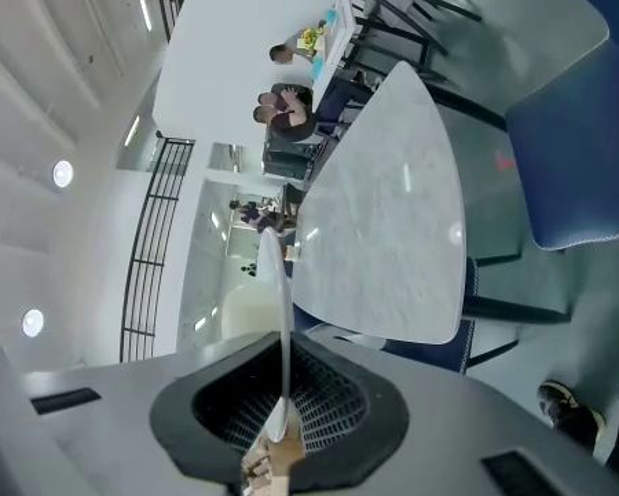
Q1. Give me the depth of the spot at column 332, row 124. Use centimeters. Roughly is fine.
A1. approx. 160 centimeters

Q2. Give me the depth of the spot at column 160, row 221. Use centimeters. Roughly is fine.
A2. approx. 380 centimeters

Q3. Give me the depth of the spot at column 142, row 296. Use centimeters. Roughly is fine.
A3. approx. 348 centimeters

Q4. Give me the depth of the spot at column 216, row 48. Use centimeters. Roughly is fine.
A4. approx. 196 centimeters

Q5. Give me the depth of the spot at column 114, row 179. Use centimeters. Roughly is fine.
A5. approx. 353 centimeters

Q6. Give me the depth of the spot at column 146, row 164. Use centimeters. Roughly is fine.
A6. approx. 414 centimeters

